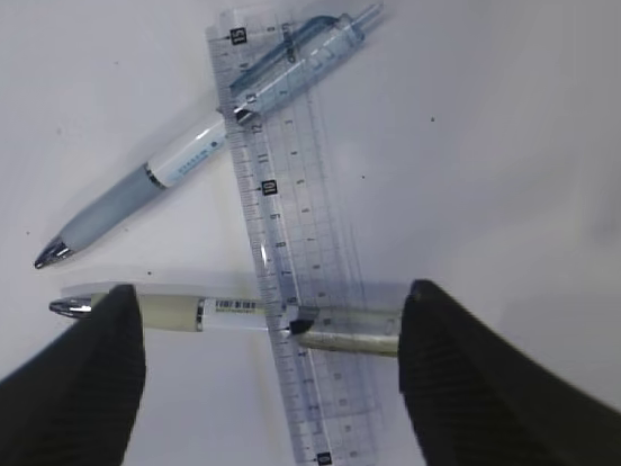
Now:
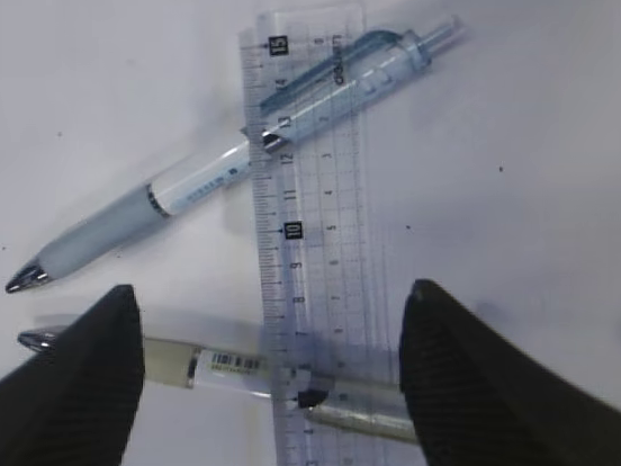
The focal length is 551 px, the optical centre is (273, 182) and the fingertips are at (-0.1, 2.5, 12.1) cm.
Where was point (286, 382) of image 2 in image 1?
[278, 315]
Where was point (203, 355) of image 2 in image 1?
[207, 303]
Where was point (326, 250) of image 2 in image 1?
[298, 201]
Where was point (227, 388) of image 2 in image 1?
[231, 327]
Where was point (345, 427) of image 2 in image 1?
[332, 347]
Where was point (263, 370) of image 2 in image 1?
[259, 308]
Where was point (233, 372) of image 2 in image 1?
[234, 312]
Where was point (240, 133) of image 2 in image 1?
[216, 112]
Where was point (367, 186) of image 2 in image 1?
[325, 144]
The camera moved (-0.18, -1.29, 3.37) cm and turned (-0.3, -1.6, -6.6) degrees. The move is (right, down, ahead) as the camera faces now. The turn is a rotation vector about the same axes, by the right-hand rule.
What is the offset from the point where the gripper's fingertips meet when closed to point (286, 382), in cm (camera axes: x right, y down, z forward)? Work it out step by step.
In image 1: (278, 315)
Lens distortion: small
Corrected for the turn = (278, 315) rotated by (0.3, 1.6, 6.6) degrees = (278, 313)
Disparity in y = 313 - 382 = -69 px
Pixels from centre = 313 - 182 = 131 px
Depth = (focal length × move down - pixels from centre × move ahead) / disparity = (551 × (-1.29) - 131 × 3.37) / (-69) = (-710.79 - 441.47) / (-69) = -1152.26 / (-69) = 16.7 cm
Right of the camera = (x - centre x) × depth / focal length = (286 - 273) × 16.7 / 551 = 0.4 cm
Down from the camera = (y - centre y) × depth / focal length = (382 - 182) × 16.7 / 551 = 6.1 cm
Offset = (right, down, depth) - fingertips = (0.4, 6.1, 16.7) - (-0.1, 2.5, 12.1) = (0.5, 3.6, 4.6) cm
Between the fingers? no
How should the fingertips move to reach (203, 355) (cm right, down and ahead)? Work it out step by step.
In image 1: (207, 303)
Lens distortion: small
Corrected for the turn = (207, 303) rotated by (0.3, 1.6, 6.6) degrees = (209, 292)
Disparity in y = 292 - 355 = -63 px
Pixels from centre = 292 - 182 = 110 px
Depth = (focal length × move down - pixels from centre × move ahead) / disparity = (551 × (-1.29) - 110 × 3.37) / (-63) = (-710.79 - 370.7) / (-63) = -1081.49 / (-63) = 17.2 cm
Right of the camera = (x - centre x) × depth / focal length = (203 - 273) × 17.2 / 551 = -2.2 cm
Down from the camera = (y - centre y) × depth / focal length = (355 - 182) × 17.2 / 551 = 5.4 cm
Offset = (right, down, depth) - fingertips = (-2.2, 5.4, 17.2) - (-0.1, 2.5, 12.1) = (-2.1, 2.9, 5.1) cm
Between the fingers? no
